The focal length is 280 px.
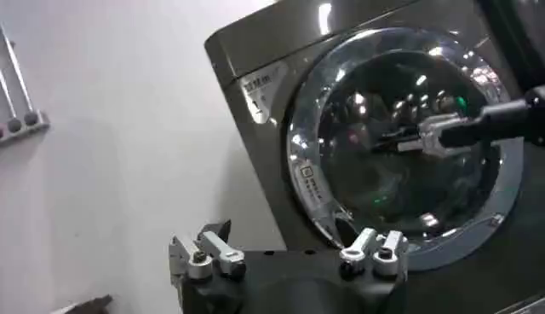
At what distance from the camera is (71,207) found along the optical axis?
1.365 meters

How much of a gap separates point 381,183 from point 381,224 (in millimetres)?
99

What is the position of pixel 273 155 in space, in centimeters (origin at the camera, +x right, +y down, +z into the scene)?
(0.1, -1.2, 69.6)

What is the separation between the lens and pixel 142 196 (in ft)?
4.401

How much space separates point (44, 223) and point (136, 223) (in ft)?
1.548

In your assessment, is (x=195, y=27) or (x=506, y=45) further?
(x=195, y=27)

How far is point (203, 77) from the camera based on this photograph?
4.454 ft

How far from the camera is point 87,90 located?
1.399m

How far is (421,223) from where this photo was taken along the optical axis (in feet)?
2.173

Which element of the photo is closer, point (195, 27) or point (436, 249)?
point (436, 249)

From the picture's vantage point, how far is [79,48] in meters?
1.415

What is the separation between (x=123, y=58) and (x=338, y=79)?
1209 mm

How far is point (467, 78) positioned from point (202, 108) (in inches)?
41.69

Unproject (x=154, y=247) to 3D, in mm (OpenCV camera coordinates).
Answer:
(-559, 406, 1319)

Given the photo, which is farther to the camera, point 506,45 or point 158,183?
point 158,183

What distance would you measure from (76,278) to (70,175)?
19.57 inches

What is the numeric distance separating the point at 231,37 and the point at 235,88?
0.408 feet

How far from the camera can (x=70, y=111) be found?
1.400 metres

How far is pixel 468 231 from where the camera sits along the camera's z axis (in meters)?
0.625

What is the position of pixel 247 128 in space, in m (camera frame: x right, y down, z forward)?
(-0.066, -0.082, 0.716)

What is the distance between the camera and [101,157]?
54.02 inches
